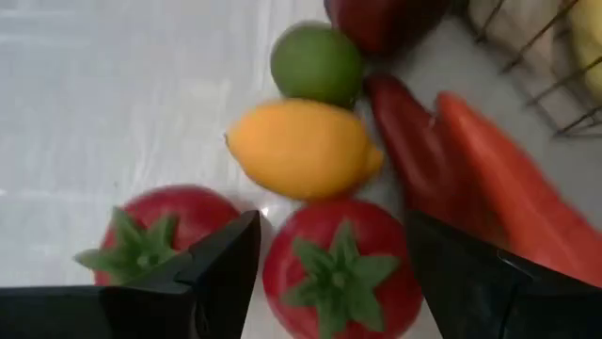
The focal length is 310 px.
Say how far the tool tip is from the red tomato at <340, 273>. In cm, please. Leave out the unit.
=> 2.3
